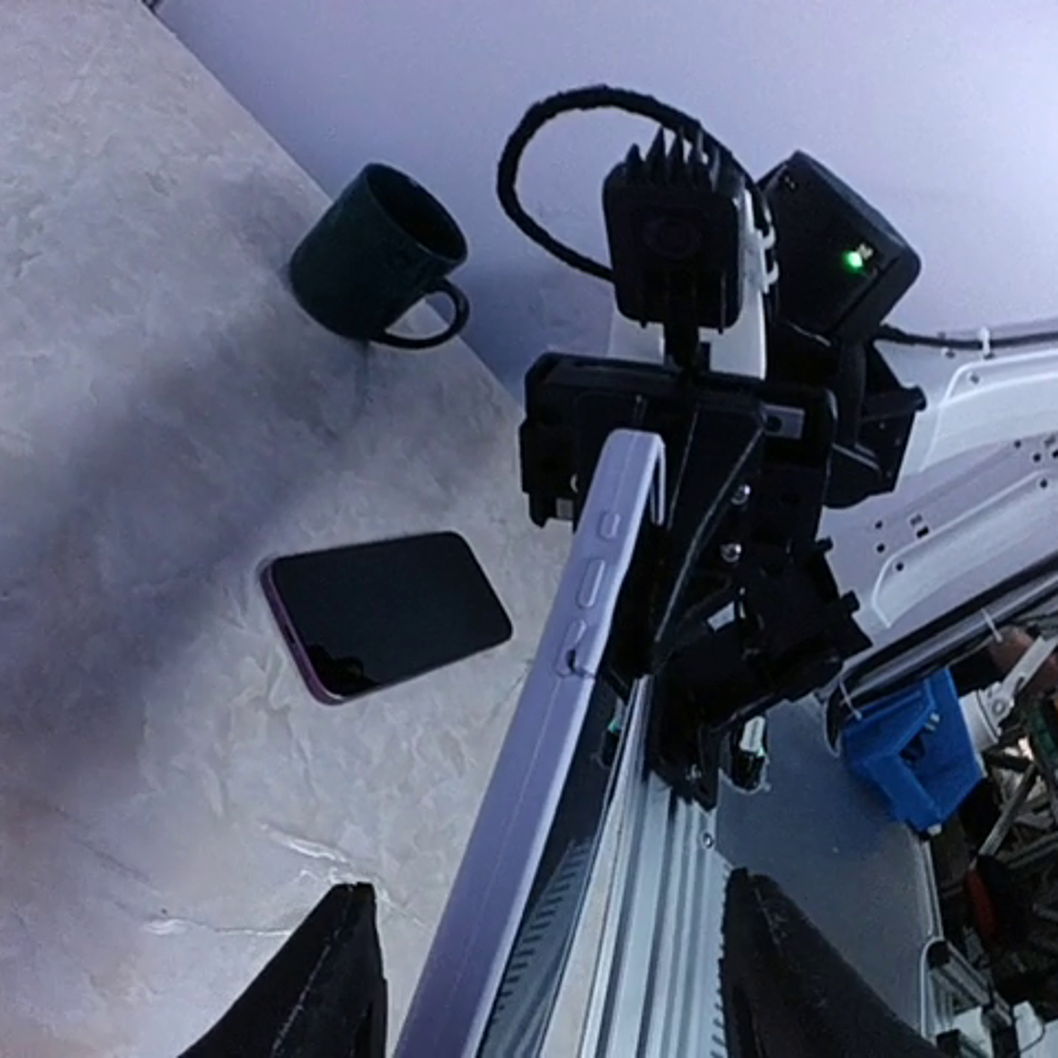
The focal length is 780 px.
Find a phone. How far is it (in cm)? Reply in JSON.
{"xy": [391, 613], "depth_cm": 37.2}
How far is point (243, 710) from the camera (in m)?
0.286
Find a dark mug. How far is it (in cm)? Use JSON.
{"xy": [375, 252], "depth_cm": 43.9}
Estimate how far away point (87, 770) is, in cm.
22.1
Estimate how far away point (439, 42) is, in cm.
56.5
